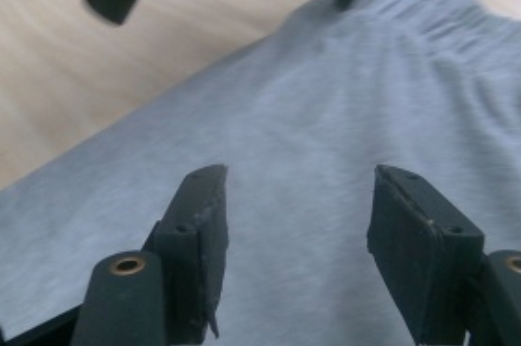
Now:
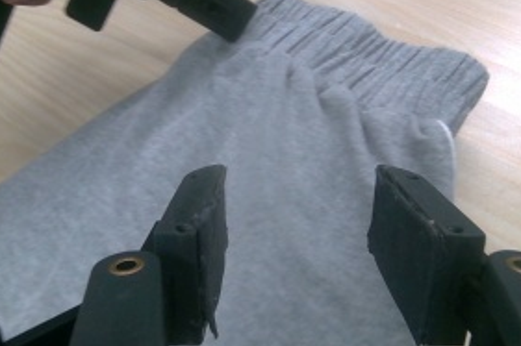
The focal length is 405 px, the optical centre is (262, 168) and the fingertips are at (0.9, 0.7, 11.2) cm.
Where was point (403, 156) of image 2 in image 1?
[517, 114]
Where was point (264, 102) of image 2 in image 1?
[374, 62]
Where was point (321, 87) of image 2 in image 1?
[430, 52]
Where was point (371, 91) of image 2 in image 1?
[479, 57]
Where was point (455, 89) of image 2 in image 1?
out of view
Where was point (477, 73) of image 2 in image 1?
out of view
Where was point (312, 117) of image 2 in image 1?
[422, 77]
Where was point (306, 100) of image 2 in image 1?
[416, 62]
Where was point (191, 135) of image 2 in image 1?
[306, 87]
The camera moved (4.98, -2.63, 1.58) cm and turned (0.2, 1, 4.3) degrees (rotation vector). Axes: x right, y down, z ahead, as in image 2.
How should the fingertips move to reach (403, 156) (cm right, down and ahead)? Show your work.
Match in image 1: (517, 114)
Lens distortion: small
Corrected for the turn = (517, 114) rotated by (-0.2, -1, -4.3) degrees = (502, 98)
Parallax in x = 502 - 403 = 99 px
Pixels from centre = 502 - 262 = 240 px
Depth = (focal length * move right - pixels from centre * move ahead) / parallax = (405 * 4.98 - 240 * 1.58) / 99 = (2016.9 - 379.2) / 99 = 1637.7 / 99 = 16.5 cm
Right of the camera = (x - centre x) * depth / focal length = (403 - 262) * 16.5 / 405 = 5.7 cm
Down from the camera = (y - centre y) * depth / focal length = (156 - 168) * 16.5 / 405 = -0.5 cm
From the fingertips = (right, down, depth) - fingertips = (5.7, -0.5, 16.5) - (0.9, 0.7, 11.2) = (4.8, -1.2, 5.3) cm
Between the fingers? no
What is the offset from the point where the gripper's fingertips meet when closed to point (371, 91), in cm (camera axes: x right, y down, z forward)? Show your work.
Match in image 1: (479, 57)
Lens distortion: small
Corrected for the turn = (479, 57) rotated by (-0.2, -1, -4.3) degrees = (461, 44)
Parallax in x = 461 - 371 = 90 px
Pixels from centre = 461 - 262 = 199 px
Depth = (focal length * move right - pixels from centre * move ahead) / parallax = (405 * 4.98 - 199 * 1.58) / 90 = (2016.9 - 314.42) / 90 = 1702.48 / 90 = 18.9 cm
Right of the camera = (x - centre x) * depth / focal length = (371 - 262) * 18.9 / 405 = 5.1 cm
Down from the camera = (y - centre y) * depth / focal length = (91 - 168) * 18.9 / 405 = -3.6 cm
From the fingertips = (right, down, depth) - fingertips = (5.1, -3.6, 18.9) - (0.9, 0.7, 11.2) = (4.2, -4.3, 7.7) cm
Between the fingers? no
